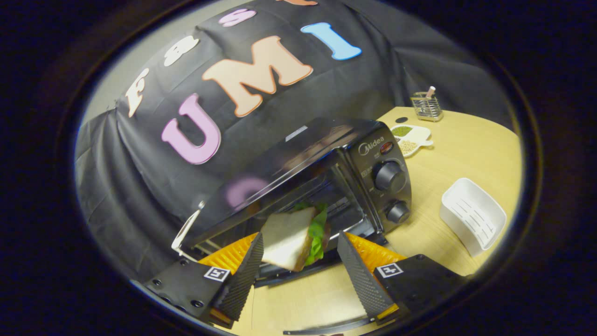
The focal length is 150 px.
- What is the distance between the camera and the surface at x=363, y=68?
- 46.6 centimeters.
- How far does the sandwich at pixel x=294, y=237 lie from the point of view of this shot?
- 17.3 centimeters.
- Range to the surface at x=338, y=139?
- 13.6 centimeters.
